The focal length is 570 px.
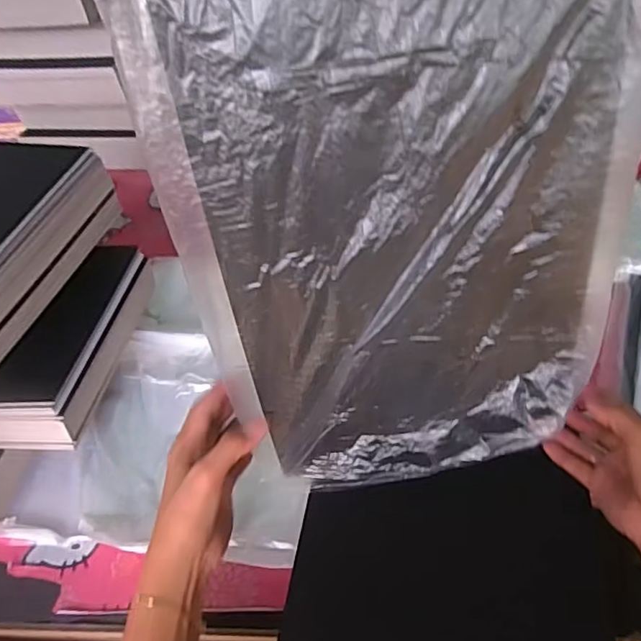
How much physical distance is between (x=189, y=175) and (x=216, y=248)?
0.045m

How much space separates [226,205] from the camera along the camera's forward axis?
373mm

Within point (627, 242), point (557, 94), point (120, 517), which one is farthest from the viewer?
point (627, 242)

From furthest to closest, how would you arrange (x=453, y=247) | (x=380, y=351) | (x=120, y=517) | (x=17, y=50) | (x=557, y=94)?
(x=17, y=50), (x=120, y=517), (x=380, y=351), (x=453, y=247), (x=557, y=94)

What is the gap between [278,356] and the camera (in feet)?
1.422

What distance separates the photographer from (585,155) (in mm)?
347

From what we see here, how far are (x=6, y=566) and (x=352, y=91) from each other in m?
0.525

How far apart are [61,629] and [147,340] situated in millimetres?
357

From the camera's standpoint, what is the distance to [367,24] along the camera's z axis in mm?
326

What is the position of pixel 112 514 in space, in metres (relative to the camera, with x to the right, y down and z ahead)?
(-0.201, 0.193, 0.569)

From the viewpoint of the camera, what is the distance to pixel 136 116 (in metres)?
0.348

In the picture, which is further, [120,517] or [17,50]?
[17,50]

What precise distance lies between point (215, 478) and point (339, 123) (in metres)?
0.255

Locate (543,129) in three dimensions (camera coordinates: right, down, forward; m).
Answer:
(0.131, -0.109, 0.337)

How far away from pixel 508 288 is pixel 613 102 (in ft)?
0.414

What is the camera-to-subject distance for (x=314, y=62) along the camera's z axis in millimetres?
336

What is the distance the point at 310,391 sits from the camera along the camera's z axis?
17.82 inches

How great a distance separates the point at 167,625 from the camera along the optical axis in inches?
15.19

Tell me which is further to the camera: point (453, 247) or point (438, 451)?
point (438, 451)

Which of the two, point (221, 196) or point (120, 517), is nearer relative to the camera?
point (221, 196)

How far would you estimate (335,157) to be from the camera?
358 millimetres

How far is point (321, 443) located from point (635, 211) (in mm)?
657

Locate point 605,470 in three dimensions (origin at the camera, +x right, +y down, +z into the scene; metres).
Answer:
(0.237, 0.125, 0.434)
